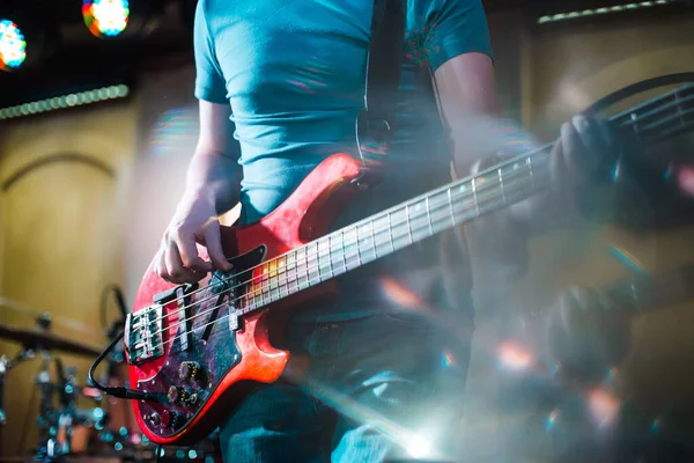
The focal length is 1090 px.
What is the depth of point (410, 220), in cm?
139.1
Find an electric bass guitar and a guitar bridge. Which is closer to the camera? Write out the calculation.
Electric bass guitar: pixel (305, 265), depth ≈ 146.8 cm
Guitar bridge: pixel (145, 335), depth ≈ 167.4 cm
Depths: 146.8 < 167.4
Closer: electric bass guitar
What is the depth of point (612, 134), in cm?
128.2
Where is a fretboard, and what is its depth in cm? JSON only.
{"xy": [397, 229], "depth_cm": 140.0}
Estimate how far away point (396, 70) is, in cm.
150.2
